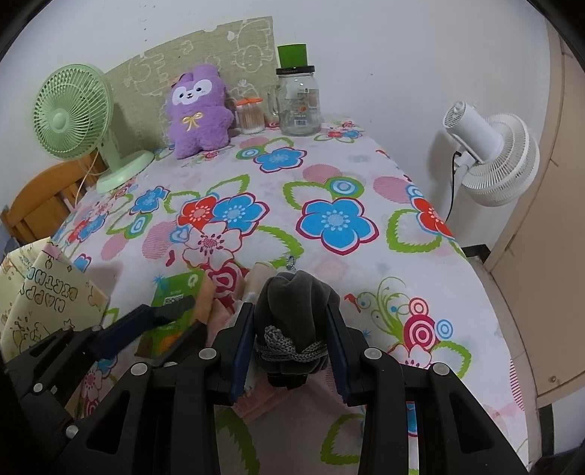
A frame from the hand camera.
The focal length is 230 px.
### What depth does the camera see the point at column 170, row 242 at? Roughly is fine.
9 inches

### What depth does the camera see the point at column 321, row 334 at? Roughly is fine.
4 inches

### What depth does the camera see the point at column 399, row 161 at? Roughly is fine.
25 inches

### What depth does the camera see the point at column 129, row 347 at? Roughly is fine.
6 inches

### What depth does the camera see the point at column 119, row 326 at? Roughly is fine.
4 inches

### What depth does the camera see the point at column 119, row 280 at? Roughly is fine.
8 inches

